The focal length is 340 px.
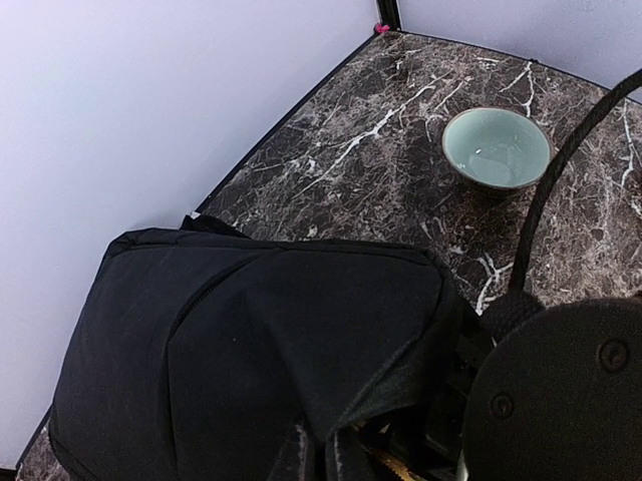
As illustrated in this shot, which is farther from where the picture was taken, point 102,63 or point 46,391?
point 46,391

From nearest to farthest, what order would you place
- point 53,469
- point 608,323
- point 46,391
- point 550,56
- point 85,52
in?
point 608,323
point 85,52
point 53,469
point 46,391
point 550,56

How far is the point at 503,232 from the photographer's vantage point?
1.072ft

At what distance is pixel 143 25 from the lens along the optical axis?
32.1cm

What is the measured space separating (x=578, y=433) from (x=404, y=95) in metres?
0.510

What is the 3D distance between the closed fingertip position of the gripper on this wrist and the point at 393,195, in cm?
33.3

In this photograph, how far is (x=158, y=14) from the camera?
1.075 feet

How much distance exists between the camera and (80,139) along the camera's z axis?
1.085ft

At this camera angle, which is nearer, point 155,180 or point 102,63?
point 102,63

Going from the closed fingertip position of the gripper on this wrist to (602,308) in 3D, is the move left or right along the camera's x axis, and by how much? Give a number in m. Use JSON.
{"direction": "right", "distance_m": 0.050}

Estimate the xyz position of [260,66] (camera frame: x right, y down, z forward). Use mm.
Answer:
(-79, -268, 477)

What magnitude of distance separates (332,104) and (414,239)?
275mm

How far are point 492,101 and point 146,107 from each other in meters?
0.470

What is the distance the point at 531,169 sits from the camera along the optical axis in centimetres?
29.6

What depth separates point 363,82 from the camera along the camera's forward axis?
519 millimetres

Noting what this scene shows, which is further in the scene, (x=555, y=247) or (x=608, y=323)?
(x=555, y=247)

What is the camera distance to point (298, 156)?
47.4 centimetres

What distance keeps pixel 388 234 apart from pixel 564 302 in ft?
0.660

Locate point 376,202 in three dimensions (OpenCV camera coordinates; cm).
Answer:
(7.5, -4.5, 39.5)

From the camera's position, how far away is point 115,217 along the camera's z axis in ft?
1.340

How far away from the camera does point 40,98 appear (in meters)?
0.271

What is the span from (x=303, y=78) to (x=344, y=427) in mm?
577

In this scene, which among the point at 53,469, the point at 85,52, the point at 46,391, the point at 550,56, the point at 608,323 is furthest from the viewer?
the point at 550,56

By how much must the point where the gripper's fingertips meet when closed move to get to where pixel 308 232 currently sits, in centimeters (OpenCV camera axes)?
(-0.7, -6.4, 31.1)

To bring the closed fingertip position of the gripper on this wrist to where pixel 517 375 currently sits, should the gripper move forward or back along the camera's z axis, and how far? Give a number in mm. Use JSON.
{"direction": "back", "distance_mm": 32}

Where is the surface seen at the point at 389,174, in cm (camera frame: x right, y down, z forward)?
(9.5, -8.2, 41.0)

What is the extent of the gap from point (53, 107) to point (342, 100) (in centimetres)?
41.0
